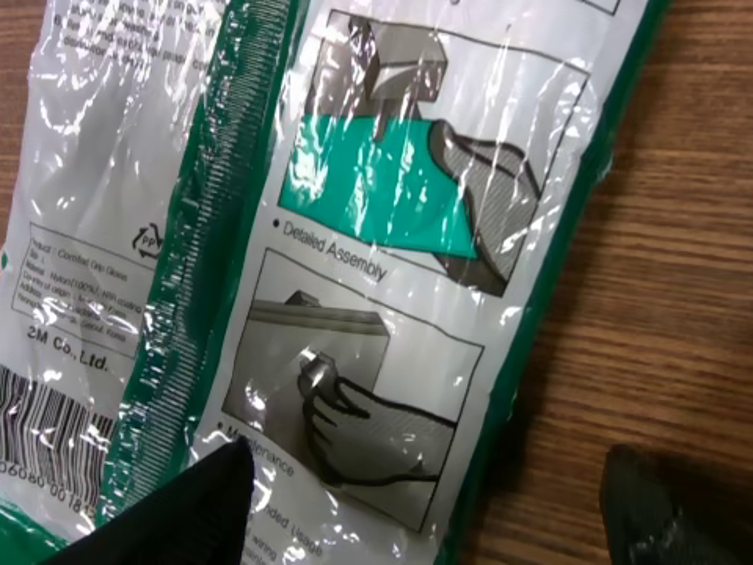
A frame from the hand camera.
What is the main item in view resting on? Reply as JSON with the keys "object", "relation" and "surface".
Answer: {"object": "plastic package", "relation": "on", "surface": "brown wood-grain surface"}
Relative to the gripper, how far over to the left or right is the green package at (x=385, y=174) in inches? Use a full sentence.
Answer: The lateral offset of the green package at (x=385, y=174) from the gripper fingertips is 0.3 in left.
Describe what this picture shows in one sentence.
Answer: A shiny white and green plastic glove package, printed with pictures of gloved hands, text and a barcode, lies on a brown wood-grain surface, with dark gripper fingers at the bottom edge of the view.
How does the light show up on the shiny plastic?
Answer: As bright, white glare spots
